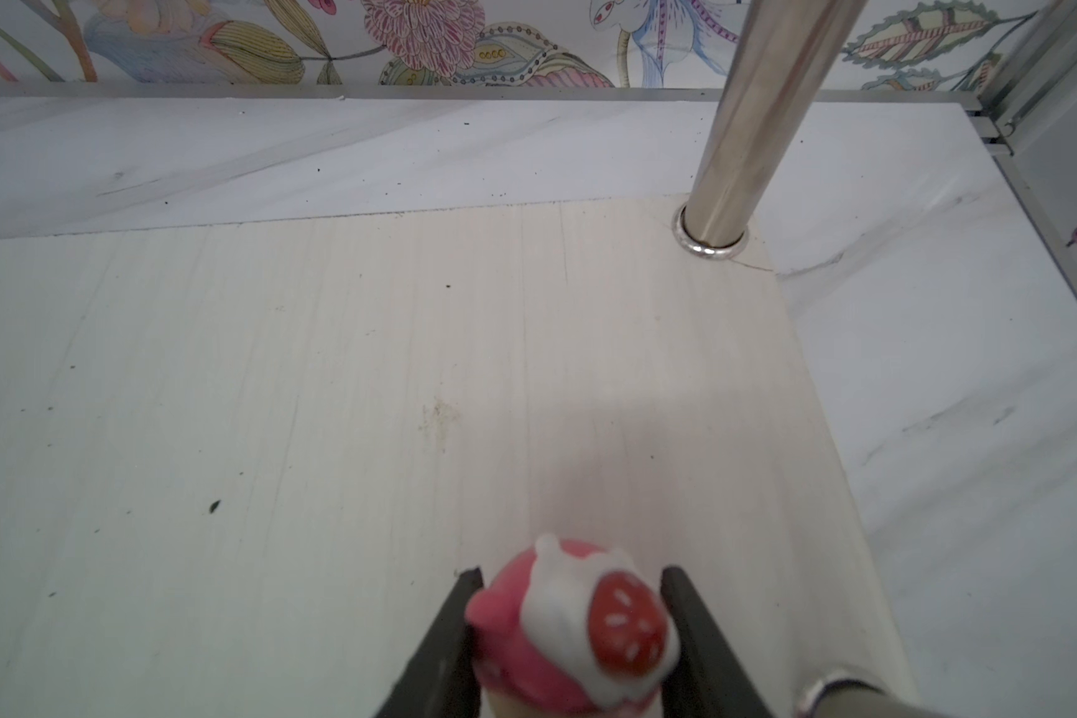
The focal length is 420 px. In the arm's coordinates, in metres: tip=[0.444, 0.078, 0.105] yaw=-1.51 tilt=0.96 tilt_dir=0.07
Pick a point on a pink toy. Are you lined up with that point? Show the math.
Pink toy: pixel (576, 636)
Going straight down, the gripper lands at: (562, 591)
Error right in the picture ≈ 0.003 m
Error up in the picture ≈ -0.005 m
Picture right, in the arm's axes = (cos(yaw), sin(yaw)) = (cos(-1.51), sin(-1.51)) = (0.061, -0.998)
Picture up, in the arm's axes = (-sin(yaw), cos(yaw)) = (0.998, 0.061)
Move = error right × picture right + error up × picture up = 0.003 × (0.061, -0.998) + (-0.005) × (0.998, 0.061) = (-0.005, -0.003) m
Goal = tip + move = (0.444, 0.078) + (-0.005, -0.003) = (0.439, 0.075) m
Length of the move = √((-0.005)² + (-0.003)²) = 0.006 m
Lined up (within 0.02 m)? 0.006 < 0.02, so yes
